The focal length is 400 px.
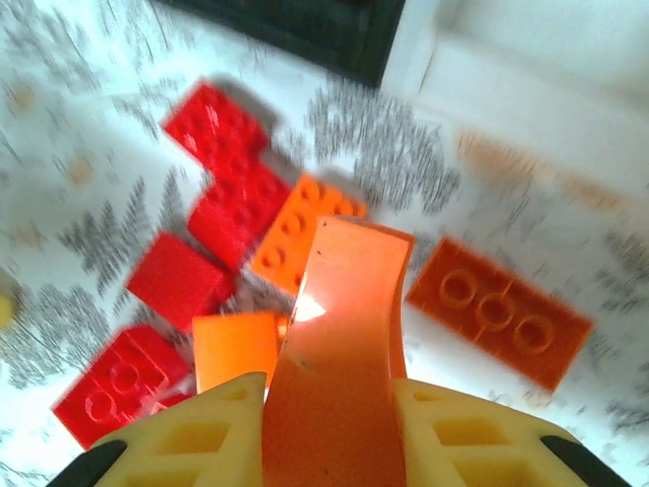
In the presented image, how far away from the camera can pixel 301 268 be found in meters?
0.16

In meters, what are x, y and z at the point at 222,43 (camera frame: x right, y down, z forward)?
(-0.054, -0.104, 0.204)

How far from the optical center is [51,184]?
20.7cm

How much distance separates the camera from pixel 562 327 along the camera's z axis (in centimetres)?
14.7

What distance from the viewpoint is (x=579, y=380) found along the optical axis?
16.3 cm

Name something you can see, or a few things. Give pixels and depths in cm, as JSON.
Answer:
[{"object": "orange brick", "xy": [345, 325], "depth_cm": 8.4}]

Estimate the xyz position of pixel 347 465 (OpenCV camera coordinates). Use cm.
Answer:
(0.4, 4.4, 7.7)

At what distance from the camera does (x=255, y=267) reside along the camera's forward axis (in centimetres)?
16.6

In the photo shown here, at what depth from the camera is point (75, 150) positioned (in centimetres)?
20.7

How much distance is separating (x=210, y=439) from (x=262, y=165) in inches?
4.77

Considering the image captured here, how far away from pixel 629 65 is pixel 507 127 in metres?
0.08

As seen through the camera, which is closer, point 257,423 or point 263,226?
point 257,423

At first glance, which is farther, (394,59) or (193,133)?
(193,133)

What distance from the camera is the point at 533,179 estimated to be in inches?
6.91

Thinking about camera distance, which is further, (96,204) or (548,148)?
(96,204)

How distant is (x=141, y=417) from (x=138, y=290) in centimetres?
5.4

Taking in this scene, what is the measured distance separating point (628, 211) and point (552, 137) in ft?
0.19

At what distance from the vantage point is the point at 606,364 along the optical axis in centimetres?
16.3
